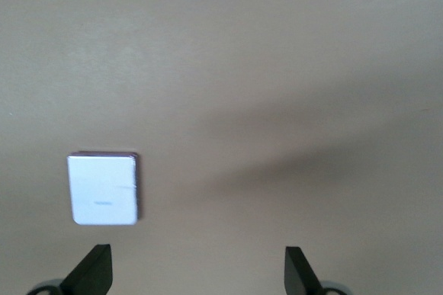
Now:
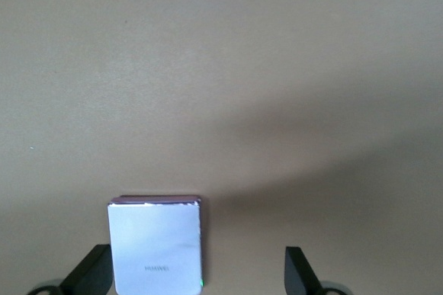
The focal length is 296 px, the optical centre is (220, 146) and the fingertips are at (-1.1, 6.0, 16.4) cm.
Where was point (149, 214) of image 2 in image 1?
[98, 164]
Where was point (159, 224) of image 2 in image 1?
[105, 171]
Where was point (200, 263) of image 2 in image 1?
[136, 201]
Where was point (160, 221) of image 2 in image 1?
[106, 169]
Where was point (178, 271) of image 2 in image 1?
[118, 206]
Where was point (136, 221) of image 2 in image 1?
[88, 169]
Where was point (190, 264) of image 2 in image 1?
[127, 201]
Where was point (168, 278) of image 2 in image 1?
[111, 210]
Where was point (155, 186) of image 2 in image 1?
[105, 145]
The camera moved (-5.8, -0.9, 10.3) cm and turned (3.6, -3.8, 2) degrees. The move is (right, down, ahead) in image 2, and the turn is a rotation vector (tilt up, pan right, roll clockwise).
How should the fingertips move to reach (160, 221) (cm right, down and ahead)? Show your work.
Same point in image 1: (106, 169)
Lens distortion: small
With the camera's turn undone = (106, 169) rotated by (-3.6, 3.8, -2) degrees = (128, 191)
Disparity in x = 128 − 160 = -32 px
Pixels from centre = 128 − 220 = -92 px
Depth = (focal length × move right − pixels from centre × move ahead) / disparity = (296 × (-5.8) − (-92) × 10.3) / (-32) = (-1716.8 − (-947.6)) / (-32) = -769.2 / (-32) = 24.0 cm
Right of the camera = (x − centre x) × depth / focal length = (160 − 220) × 24.0 / 296 = -4.9 cm
Down from the camera = (y − centre y) × depth / focal length = (221 − 146) × 24.0 / 296 = 6.1 cm
From the fingertips = (right, down, depth) − fingertips = (-4.9, 6.1, 24.0) − (-1.1, 6.0, 16.4) = (-3.8, 0.1, 7.6) cm
Between the fingers? no
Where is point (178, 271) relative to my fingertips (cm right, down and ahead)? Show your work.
Same point in image 1: (118, 206)
Lens distortion: small
With the camera's turn undone = (118, 206) rotated by (-3.6, 3.8, -2) degrees = (141, 227)
Disparity in y = 227 − 271 = -44 px
Pixels from centre = 227 − 146 = 81 px
Depth = (focal length × move down − pixels from centre × move ahead) / disparity = (296 × (-0.9) − 81 × 10.3) / (-44) = (-266.4 − 834.3) / (-44) = -1100.7 / (-44) = 25.0 cm
Right of the camera = (x − centre x) × depth / focal length = (178 − 220) × 25.0 / 296 = -3.5 cm
Down from the camera = (y − centre y) × depth / focal length = (271 − 146) × 25.0 / 296 = 10.6 cm
From the fingertips = (right, down, depth) − fingertips = (-3.5, 10.6, 25.0) − (-1.1, 6.0, 16.4) = (-2.4, 4.6, 8.6) cm
Between the fingers? no
